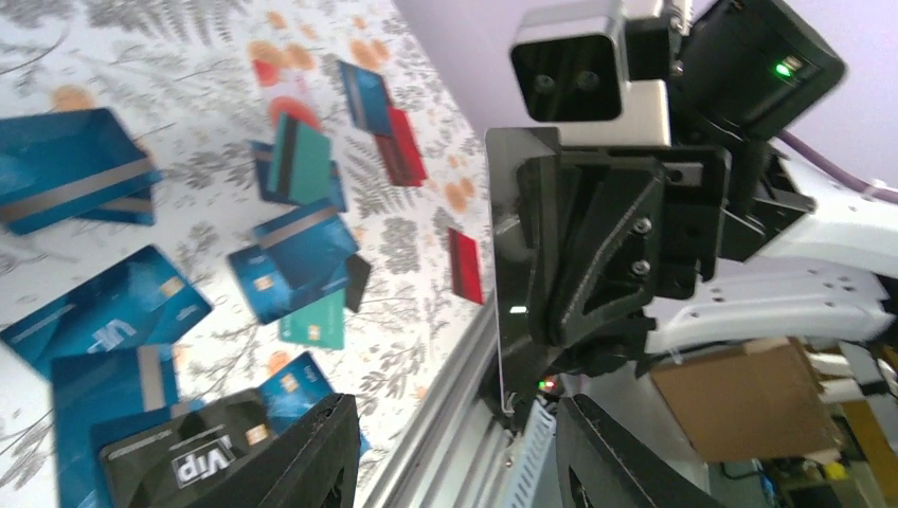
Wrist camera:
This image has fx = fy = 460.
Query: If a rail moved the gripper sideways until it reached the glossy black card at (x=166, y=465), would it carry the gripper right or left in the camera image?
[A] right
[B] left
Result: B
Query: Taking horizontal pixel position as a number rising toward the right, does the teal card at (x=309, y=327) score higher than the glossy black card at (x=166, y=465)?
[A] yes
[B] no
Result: A
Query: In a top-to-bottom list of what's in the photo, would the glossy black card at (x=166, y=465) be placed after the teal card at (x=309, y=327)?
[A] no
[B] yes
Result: B
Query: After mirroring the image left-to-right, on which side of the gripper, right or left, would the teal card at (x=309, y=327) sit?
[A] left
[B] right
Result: B
